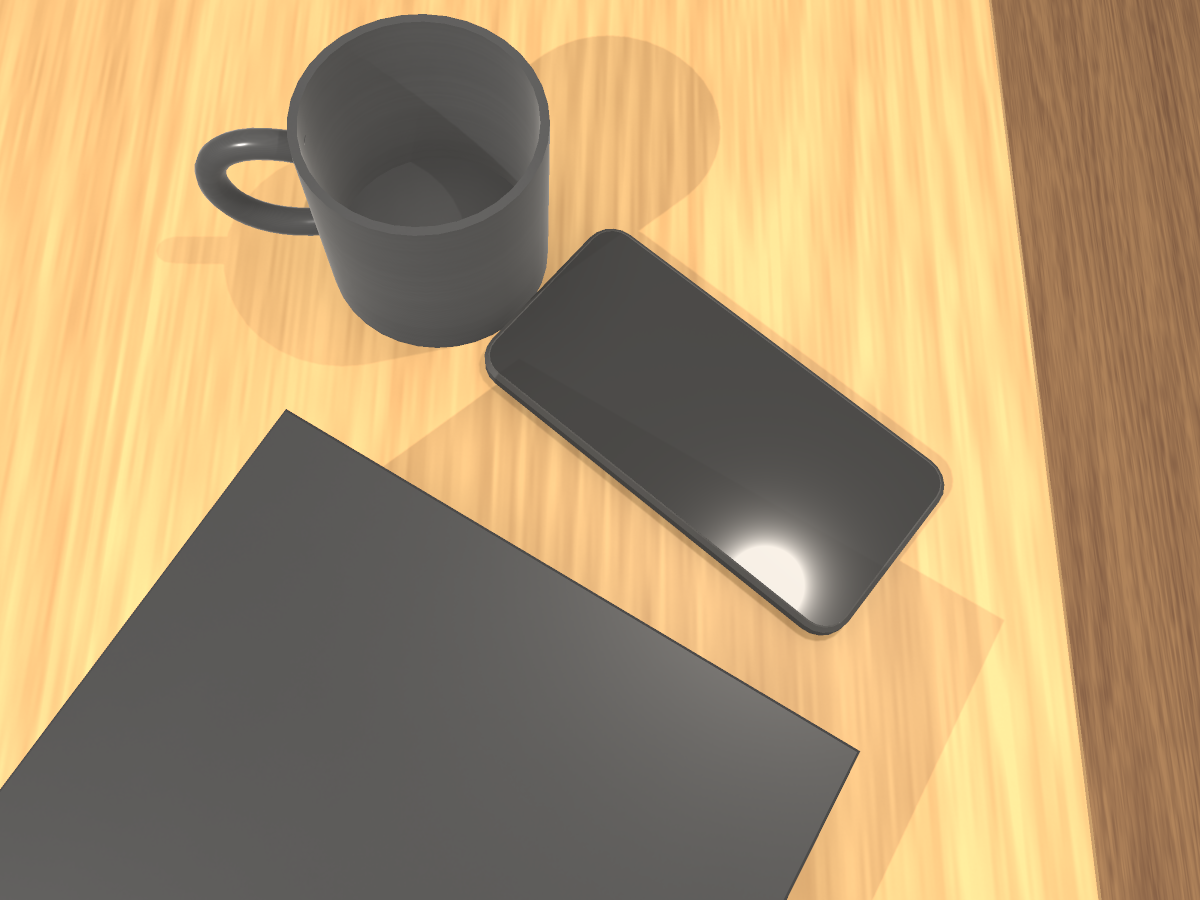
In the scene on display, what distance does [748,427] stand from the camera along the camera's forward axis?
15.84 inches

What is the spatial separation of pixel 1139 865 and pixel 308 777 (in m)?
1.238

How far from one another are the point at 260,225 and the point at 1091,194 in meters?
1.408

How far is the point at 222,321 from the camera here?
41.4 centimetres

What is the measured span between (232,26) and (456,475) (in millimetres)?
211

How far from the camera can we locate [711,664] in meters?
0.296

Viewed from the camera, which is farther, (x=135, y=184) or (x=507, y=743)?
(x=135, y=184)

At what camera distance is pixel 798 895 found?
35.9cm

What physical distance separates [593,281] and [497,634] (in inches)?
6.55

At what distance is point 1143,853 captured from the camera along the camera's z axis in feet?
4.131

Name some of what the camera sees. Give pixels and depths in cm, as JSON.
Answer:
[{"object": "phone", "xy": [716, 429], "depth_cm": 40.1}]

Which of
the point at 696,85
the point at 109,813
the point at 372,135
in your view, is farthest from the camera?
the point at 696,85

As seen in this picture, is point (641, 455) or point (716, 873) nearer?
point (716, 873)

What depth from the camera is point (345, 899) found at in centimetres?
27.3

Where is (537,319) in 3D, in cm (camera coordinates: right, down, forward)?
(-2.3, -4.7, 41.2)

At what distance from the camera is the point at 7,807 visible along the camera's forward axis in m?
0.275

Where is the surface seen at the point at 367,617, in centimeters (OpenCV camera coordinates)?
(-6.0, 4.3, 29.5)

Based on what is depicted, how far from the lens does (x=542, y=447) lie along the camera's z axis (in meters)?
0.405
